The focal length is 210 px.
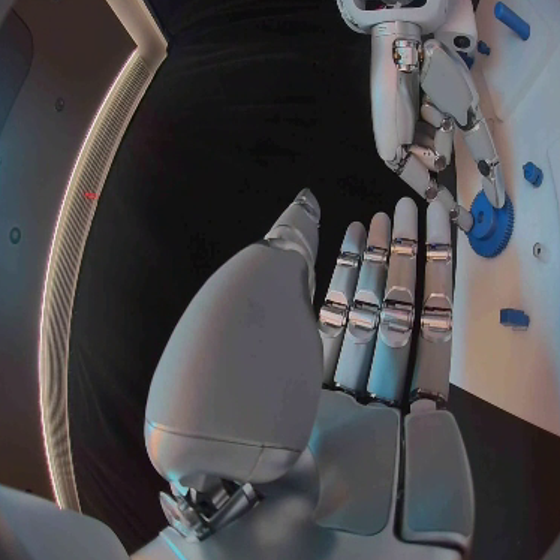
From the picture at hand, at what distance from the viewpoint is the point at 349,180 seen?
647mm

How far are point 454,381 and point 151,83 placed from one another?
195.4 cm

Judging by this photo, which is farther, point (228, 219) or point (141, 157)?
point (141, 157)

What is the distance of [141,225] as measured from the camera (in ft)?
2.76

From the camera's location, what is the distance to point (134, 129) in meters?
1.00

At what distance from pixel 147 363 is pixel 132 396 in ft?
0.59

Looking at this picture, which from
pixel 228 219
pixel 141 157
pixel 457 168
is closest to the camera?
pixel 457 168

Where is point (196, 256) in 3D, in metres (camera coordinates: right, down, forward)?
(-0.317, -0.069, 0.745)

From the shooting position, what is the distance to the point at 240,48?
0.91 meters

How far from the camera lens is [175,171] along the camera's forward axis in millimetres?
839

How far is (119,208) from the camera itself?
90.6 cm

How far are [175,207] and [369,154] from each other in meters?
0.80

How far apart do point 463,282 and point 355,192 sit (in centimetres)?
49.6

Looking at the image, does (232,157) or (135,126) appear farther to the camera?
(135,126)

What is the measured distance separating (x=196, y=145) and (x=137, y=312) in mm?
661

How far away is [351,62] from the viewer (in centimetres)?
72.0

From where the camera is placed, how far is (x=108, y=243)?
88.8 cm

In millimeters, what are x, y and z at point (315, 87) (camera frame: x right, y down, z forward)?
(147, -678, 737)

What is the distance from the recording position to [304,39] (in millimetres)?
811

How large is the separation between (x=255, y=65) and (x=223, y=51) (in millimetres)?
339

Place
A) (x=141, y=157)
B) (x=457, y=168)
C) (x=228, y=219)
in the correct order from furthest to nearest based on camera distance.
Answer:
(x=141, y=157) > (x=228, y=219) > (x=457, y=168)

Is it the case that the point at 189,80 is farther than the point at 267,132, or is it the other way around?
the point at 189,80

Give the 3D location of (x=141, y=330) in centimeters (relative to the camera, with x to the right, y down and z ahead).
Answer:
(-60.0, 17.8, 76.7)
